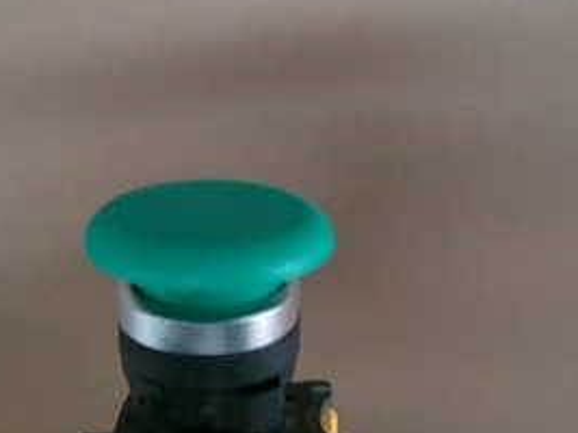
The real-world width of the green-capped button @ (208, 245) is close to 3.7 centimeters.
